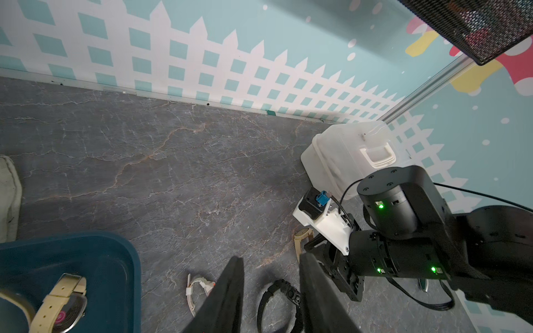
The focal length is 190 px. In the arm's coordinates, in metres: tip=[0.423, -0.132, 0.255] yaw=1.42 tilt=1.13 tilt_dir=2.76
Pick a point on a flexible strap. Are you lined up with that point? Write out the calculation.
Flexible strap: at (280, 285)
Where the gripper would land if lowered vertically: (197, 288)
Offset right in the picture ≈ 0.124 m
Offset up in the picture ≈ 0.006 m
Picture right, in the arm's axes = (cos(yaw), sin(yaw)) = (cos(1.42), sin(1.42)) = (0.150, 0.989)
Picture up, in the arm's axes = (-sin(yaw), cos(yaw)) = (-0.989, 0.150)
Move = offset right × picture right + offset up × picture up = 0.124 × (0.150, 0.989) + 0.006 × (-0.989, 0.150) = (0.013, 0.124) m
Goal = tip + move = (0.423, -0.132) + (0.013, 0.124) = (0.436, -0.008) m
Distance to move = √(0.013² + 0.124²) = 0.125 m
Lined up (within 0.02 m)? 0.125 ≥ 0.02, so no
